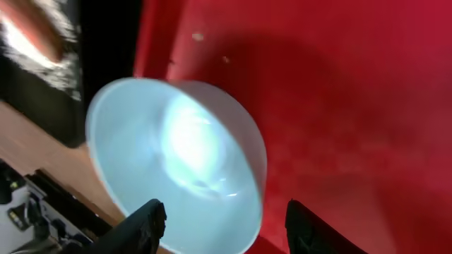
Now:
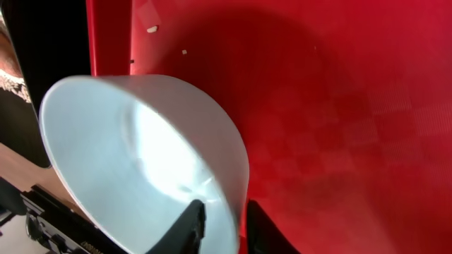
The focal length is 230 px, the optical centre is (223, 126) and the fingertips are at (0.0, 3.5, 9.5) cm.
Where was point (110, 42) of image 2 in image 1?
[159, 45]
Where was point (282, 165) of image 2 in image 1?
[298, 164]
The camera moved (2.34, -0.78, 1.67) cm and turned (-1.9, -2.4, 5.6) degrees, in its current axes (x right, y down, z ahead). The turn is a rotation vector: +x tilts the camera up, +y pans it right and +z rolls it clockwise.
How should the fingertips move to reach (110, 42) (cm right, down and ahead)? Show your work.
Match in image 1: (159, 45)
Lens distortion: small
Corrected for the turn = (159, 45) rotated by (1.9, 2.4, -5.6) degrees = (161, 44)
Shift in x = 161 - 110 = 51 px
Pixels from centre = 161 - 223 = -62 px
Depth = (focal length · move right - pixels from centre · move ahead) / shift = (230 · 2.34 - (-62) · 1.67) / 51 = (538.2 - (-103.54)) / 51 = 641.74 / 51 = 12.6 cm
Right of the camera = (x - centre x) · depth / focal length = (110 - 223) · 12.6 / 230 = -6.2 cm
Down from the camera = (y - centre y) · depth / focal length = (42 - 126) · 12.6 / 230 = -4.6 cm
From the fingertips = (right, down, depth) - fingertips = (-6.2, -4.6, 12.6) - (0.0, 3.5, 9.5) = (-6.2, -8.1, 3.1) cm
Is that point where the fingertips would close? no
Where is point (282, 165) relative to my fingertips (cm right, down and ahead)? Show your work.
Match in image 1: (298, 164)
Lens distortion: small
Corrected for the turn = (298, 164) rotated by (1.9, 2.4, -5.6) degrees = (311, 149)
Shift in x = 311 - 282 = 29 px
Pixels from centre = 311 - 223 = 88 px
Depth = (focal length · move right - pixels from centre · move ahead) / shift = (230 · 2.34 - 88 · 1.67) / 29 = (538.2 - 146.96) / 29 = 391.24 / 29 = 13.5 cm
Right of the camera = (x - centre x) · depth / focal length = (282 - 223) · 13.5 / 230 = 3.5 cm
Down from the camera = (y - centre y) · depth / focal length = (165 - 126) · 13.5 / 230 = 2.3 cm
From the fingertips = (right, down, depth) - fingertips = (3.5, 2.3, 13.5) - (0.0, 3.5, 9.5) = (3.5, -1.2, 4.0) cm
Is that point where the fingertips would close? no
